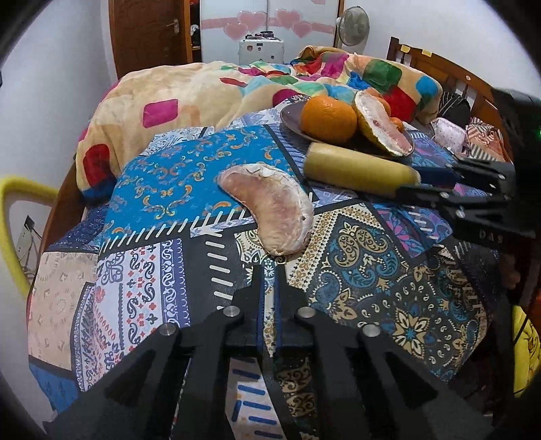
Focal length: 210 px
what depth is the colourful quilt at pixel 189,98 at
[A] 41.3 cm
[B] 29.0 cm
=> A
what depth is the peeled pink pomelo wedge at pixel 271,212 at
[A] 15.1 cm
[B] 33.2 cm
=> A
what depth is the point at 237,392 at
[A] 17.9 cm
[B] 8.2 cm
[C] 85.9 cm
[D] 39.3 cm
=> B
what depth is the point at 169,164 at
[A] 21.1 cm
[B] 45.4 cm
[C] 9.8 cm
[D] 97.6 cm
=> A
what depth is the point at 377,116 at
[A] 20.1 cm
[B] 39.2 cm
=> A
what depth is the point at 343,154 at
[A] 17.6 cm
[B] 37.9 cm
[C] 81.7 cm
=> A
